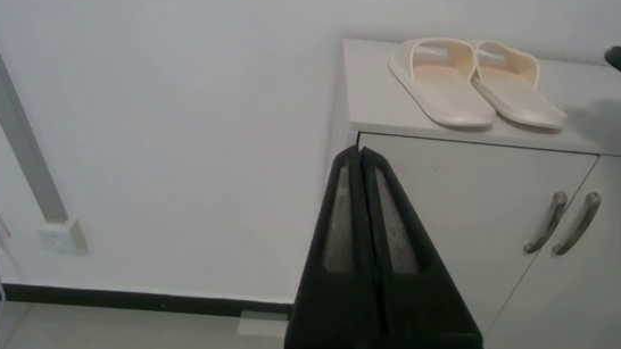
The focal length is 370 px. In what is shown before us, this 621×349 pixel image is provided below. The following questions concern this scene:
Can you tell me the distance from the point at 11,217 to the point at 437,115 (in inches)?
36.92

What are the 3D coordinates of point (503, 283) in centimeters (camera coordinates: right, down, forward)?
(28.0, 15.9, 52.0)

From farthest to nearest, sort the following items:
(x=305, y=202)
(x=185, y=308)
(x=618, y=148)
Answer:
(x=185, y=308), (x=305, y=202), (x=618, y=148)

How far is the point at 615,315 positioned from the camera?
0.554 m

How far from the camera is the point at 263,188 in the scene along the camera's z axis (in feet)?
2.567

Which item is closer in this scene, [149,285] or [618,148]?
[618,148]

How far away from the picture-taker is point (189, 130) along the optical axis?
2.346 feet

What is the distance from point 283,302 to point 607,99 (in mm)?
824

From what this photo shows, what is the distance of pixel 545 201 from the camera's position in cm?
42.8

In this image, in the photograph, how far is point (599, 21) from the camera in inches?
24.03

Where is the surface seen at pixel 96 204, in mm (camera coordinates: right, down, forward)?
(-465, 64, 820)

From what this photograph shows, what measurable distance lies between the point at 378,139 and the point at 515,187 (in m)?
0.183

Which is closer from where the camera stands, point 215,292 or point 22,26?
point 22,26

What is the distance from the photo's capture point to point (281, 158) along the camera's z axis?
0.742m

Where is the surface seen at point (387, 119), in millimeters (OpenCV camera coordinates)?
(78, -56, 372)

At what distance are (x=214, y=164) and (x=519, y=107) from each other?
1.836 feet

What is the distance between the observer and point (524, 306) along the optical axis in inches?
21.57

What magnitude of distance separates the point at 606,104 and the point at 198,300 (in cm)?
96.2

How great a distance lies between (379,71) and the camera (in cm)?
48.6

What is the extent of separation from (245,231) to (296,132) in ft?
0.933

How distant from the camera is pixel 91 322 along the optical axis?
38.67 inches

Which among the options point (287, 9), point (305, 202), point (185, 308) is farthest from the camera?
point (185, 308)

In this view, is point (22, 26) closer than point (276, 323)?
Yes
